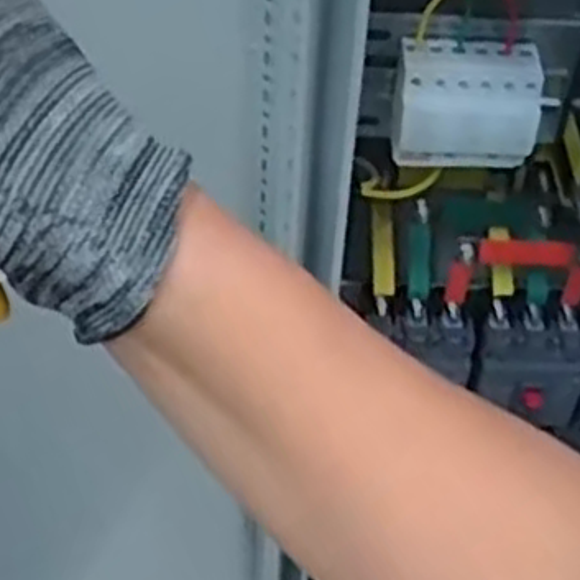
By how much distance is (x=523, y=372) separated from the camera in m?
1.033

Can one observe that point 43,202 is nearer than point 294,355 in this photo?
Yes

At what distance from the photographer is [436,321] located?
104.5 cm

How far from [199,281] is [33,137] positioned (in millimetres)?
55

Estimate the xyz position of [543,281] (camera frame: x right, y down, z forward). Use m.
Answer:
(0.243, -0.008, 1.039)

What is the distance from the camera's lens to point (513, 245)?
102.3cm

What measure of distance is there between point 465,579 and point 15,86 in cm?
18.5

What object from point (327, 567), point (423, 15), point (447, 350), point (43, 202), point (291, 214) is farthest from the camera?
point (447, 350)

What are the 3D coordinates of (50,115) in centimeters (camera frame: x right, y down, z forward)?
(-5.8, -4.2, 26.4)

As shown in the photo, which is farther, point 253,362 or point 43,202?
point 253,362

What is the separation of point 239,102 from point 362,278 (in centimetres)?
48.4

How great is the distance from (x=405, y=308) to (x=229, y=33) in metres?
0.544

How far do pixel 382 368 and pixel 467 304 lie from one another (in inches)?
29.73

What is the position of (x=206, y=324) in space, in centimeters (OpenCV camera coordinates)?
(-2.1, 0.9, 28.3)

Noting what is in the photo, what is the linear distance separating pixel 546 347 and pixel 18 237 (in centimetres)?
83.5

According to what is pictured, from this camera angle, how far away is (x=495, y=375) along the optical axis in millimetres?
1034

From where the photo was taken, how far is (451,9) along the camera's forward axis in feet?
2.769

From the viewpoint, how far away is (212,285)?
28.3cm

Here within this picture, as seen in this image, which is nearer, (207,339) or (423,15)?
(207,339)

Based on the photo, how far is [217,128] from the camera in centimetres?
58.7

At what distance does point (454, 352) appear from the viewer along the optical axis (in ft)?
3.395

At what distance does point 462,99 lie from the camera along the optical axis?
2.688 ft

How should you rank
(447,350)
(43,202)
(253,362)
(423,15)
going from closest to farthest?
1. (43,202)
2. (253,362)
3. (423,15)
4. (447,350)
